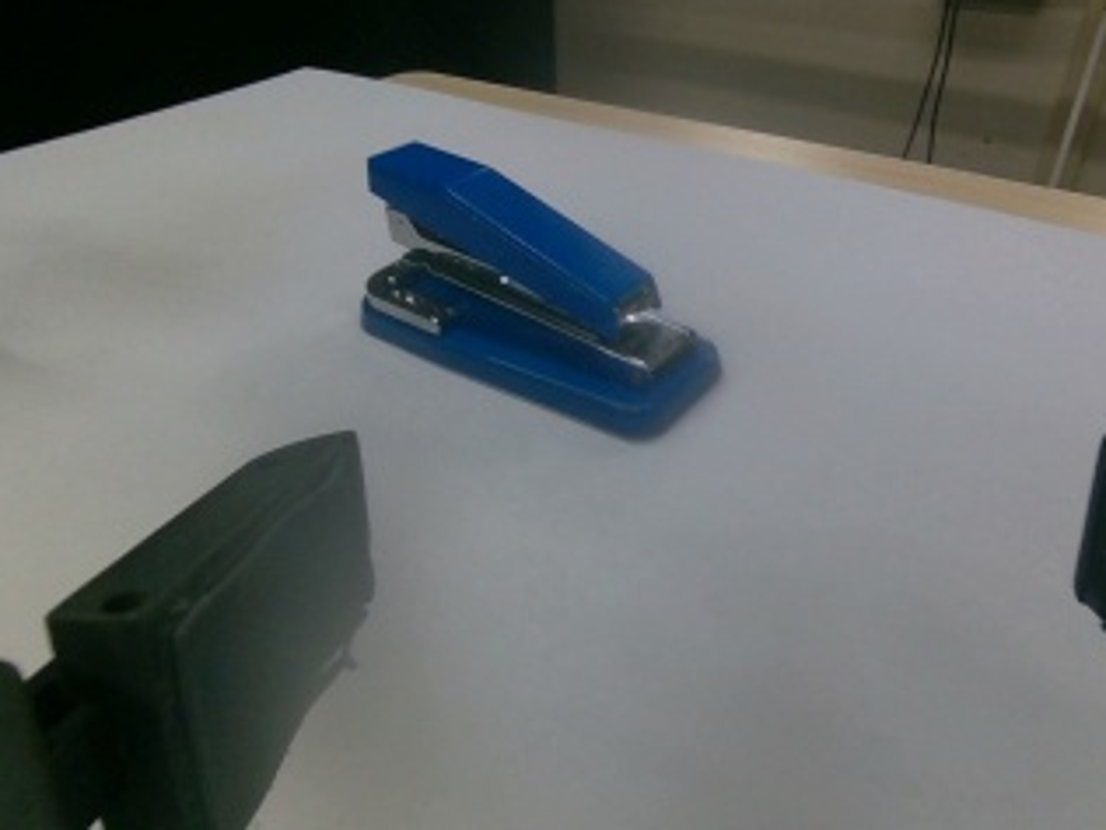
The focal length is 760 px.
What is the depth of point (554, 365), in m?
0.243
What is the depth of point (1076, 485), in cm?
21.3
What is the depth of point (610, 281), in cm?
23.2
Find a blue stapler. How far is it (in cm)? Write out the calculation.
Pixel: (512, 295)
Edge pixels: (494, 383), (565, 219)
Span in the image = sqrt((565 - 494)^2 + (383 - 219)^2) = 179 px
True span: about 5.8 cm
Distance from the camera = focal length * true span / span in the image = 760 * 5.8 / 179 = 24.6 cm
